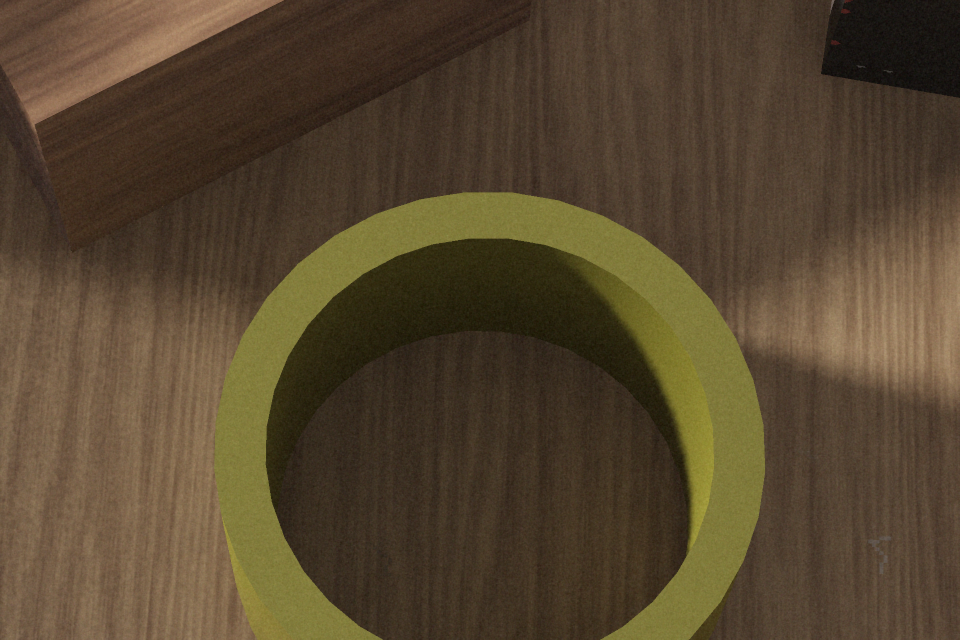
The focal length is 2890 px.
Range to the spot at (x=950, y=29)? I need it in m.
=> That's 0.540 metres.
Range to the spot at (x=923, y=22)? I need it in m.
=> That's 0.539 metres.
Range to the spot at (x=895, y=298)? I need it in m.
=> That's 0.552 metres.
